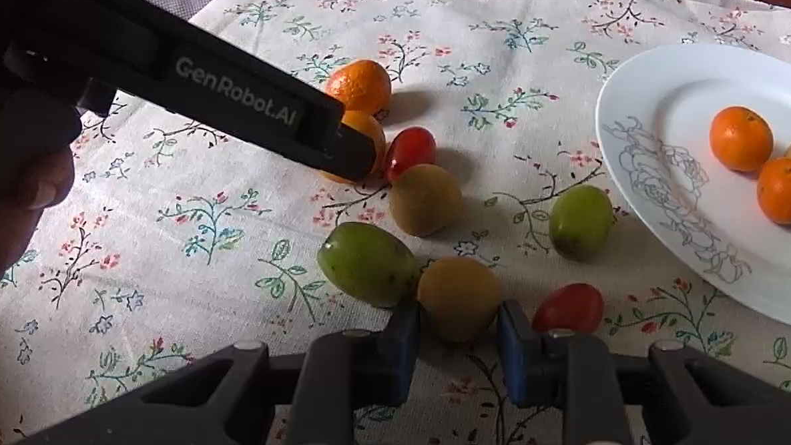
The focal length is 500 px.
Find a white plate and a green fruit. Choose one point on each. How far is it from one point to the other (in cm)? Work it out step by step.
White plate: at (657, 105), depth ≈ 24.9 cm
Green fruit: at (361, 256), depth ≈ 14.5 cm
Offset across the image ≈ 15.1 cm
Depth offset = 24.9 - 14.5 = 10.4 cm
Straight-line distance = sqrt(offset across the image^2 + depth offset^2) = sqrt(15.1^2 + 10.4^2) = 18.3 cm
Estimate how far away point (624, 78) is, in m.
0.26
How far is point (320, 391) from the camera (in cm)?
7.3
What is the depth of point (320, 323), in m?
0.17
